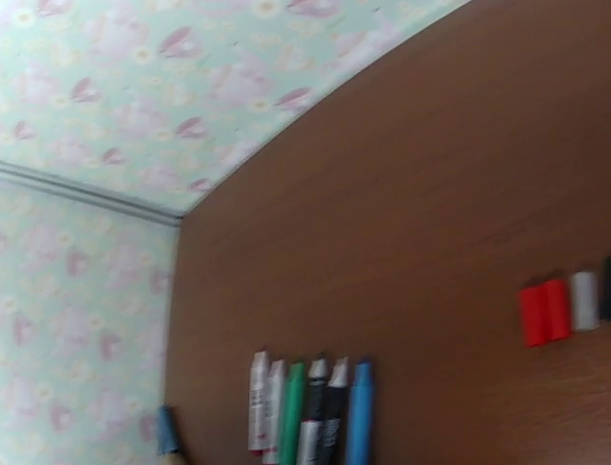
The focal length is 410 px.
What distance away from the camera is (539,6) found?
29.4 cm

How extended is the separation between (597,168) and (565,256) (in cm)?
7.1

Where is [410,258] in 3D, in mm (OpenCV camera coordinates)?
(91, 22, 352)

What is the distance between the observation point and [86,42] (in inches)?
18.04

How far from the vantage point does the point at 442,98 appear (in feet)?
1.215

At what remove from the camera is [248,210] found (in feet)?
2.047

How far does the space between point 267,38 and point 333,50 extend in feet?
0.288

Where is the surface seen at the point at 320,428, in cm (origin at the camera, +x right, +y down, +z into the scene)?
(1.4, 18.5, 36.0)

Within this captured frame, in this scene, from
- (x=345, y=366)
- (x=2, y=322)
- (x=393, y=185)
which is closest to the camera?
(x=345, y=366)

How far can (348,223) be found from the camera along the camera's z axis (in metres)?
0.432

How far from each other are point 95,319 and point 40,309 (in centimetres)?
12.3

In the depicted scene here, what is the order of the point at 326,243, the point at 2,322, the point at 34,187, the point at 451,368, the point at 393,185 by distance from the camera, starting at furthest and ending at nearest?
the point at 34,187 → the point at 2,322 → the point at 326,243 → the point at 393,185 → the point at 451,368

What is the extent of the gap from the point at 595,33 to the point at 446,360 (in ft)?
1.020

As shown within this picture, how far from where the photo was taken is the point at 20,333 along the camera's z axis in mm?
636

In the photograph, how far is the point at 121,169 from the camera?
752 millimetres

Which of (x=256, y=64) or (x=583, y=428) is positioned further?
(x=256, y=64)

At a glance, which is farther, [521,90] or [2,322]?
[2,322]

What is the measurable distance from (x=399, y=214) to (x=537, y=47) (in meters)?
0.214

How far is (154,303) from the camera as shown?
2.765 ft

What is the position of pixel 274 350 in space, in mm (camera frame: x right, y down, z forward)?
(-38, 139, 476)

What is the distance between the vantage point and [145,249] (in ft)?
2.852

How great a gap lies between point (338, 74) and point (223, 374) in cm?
45.6

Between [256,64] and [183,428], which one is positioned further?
[183,428]
